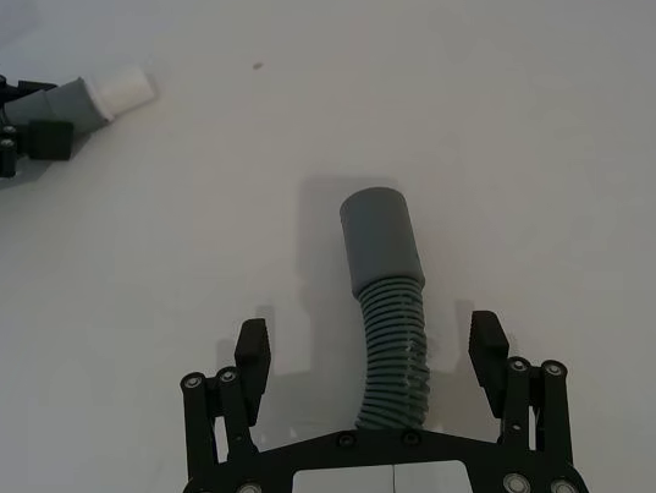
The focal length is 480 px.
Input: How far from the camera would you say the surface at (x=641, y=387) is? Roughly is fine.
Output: 17 centimetres.
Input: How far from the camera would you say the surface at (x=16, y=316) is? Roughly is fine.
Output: 21 centimetres.
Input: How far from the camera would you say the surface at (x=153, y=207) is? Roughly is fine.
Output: 22 centimetres.
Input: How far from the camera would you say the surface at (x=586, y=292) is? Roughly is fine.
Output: 18 centimetres.
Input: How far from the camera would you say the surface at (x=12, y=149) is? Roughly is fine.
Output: 21 centimetres.
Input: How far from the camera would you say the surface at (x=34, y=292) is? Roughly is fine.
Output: 22 centimetres.
